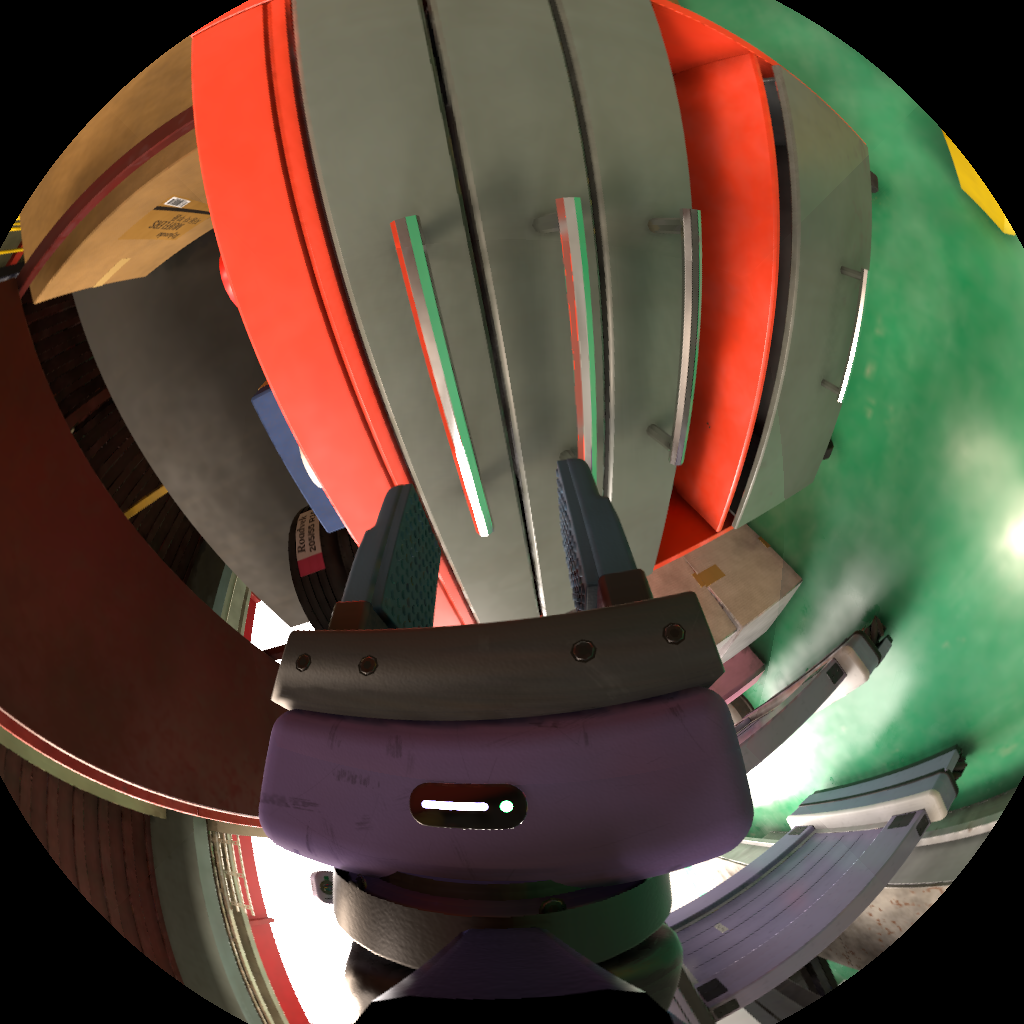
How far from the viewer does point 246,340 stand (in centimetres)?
86.0

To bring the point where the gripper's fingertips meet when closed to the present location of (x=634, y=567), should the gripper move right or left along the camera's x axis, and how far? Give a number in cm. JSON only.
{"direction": "right", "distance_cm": 3.7}

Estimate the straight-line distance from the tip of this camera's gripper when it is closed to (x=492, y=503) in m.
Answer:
0.16

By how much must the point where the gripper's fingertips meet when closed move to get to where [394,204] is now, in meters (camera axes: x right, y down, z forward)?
(-0.057, -0.169, -0.001)

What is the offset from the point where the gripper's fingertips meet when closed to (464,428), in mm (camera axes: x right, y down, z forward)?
(-19, -46, 59)

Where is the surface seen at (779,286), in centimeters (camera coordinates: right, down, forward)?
(51.8, -43.7, 42.7)

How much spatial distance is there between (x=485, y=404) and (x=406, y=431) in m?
0.06

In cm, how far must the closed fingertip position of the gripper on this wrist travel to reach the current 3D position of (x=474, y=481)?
8.7

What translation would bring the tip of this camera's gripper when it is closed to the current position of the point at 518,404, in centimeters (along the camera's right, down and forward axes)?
(1.2, -7.6, 10.9)

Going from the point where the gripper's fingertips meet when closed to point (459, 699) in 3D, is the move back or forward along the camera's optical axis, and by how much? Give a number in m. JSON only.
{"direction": "back", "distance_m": 0.076}

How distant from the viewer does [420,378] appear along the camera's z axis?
0.671ft

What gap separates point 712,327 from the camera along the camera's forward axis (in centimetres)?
36.2

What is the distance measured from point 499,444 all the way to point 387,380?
96 millimetres

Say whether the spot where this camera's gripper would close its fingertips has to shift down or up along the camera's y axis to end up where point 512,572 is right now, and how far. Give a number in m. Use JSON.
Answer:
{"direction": "down", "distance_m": 0.063}

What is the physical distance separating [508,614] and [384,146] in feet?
1.47

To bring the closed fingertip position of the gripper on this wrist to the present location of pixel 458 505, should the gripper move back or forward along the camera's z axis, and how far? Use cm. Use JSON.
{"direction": "forward", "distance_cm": 14.8}

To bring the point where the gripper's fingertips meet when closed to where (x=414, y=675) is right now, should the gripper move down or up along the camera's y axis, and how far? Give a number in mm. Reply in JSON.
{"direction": "down", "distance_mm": 32}

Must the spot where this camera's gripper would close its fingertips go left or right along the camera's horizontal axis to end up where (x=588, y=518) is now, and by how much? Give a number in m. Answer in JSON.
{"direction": "right", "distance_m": 0.028}

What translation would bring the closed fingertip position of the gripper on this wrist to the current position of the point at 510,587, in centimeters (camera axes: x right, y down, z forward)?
(0.6, 8.3, 24.1)

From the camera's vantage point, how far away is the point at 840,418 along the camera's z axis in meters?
0.51
